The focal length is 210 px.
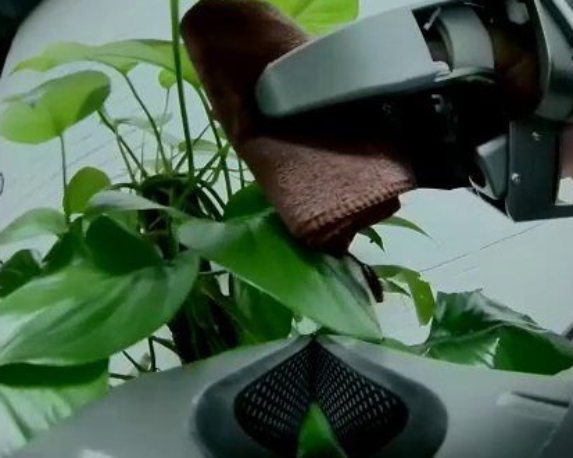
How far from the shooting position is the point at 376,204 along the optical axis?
0.304ft

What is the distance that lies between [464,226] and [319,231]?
722mm

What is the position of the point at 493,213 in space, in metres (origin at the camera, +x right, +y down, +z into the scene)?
(0.728, -0.064, 0.533)

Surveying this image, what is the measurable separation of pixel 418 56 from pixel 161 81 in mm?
308

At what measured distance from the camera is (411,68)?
0.068 metres

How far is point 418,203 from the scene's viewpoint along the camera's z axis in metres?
0.545

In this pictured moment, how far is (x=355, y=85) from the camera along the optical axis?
8.2cm

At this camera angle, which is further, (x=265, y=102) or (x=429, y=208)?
(x=429, y=208)

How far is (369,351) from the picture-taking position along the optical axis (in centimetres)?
6.3

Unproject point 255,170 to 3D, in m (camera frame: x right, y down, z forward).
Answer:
(-0.017, -0.032, 0.112)

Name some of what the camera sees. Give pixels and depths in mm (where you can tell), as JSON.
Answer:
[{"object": "cloth", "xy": [301, 149], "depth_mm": 102}, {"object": "long leaf", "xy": [274, 263]}]

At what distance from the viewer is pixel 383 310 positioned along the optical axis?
0.587 meters

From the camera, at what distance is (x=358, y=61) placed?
0.076 meters

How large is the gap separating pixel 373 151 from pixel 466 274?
2.551ft

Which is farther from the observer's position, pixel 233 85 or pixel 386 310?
pixel 386 310

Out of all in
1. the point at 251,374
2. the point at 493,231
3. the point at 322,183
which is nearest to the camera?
the point at 251,374

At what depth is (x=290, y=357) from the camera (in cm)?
6.9

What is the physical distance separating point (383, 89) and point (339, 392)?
128mm
